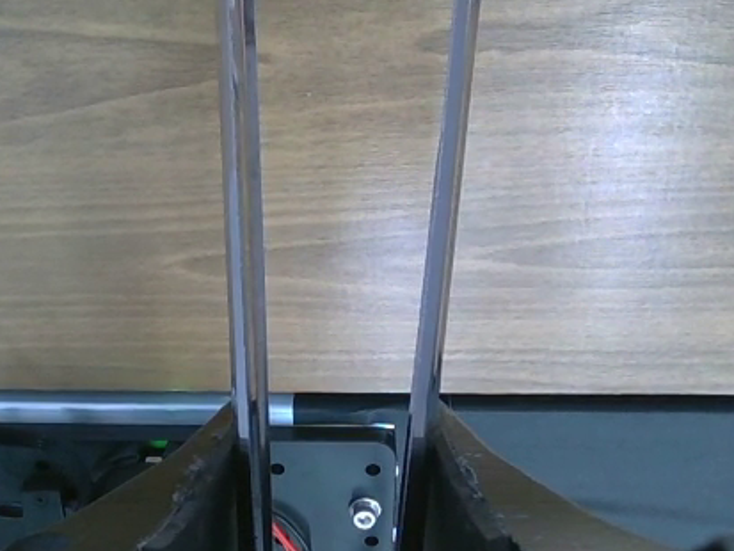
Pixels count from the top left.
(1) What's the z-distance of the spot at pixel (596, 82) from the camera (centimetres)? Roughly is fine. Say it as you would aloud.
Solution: Twenty-four centimetres
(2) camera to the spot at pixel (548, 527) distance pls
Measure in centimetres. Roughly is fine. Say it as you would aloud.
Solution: Eight centimetres
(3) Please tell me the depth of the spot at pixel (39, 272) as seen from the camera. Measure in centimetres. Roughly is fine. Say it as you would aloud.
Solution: Twenty-six centimetres
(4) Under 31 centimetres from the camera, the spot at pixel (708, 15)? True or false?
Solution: True
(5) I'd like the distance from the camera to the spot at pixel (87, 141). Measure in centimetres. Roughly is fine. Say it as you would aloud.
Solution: Twenty-four centimetres
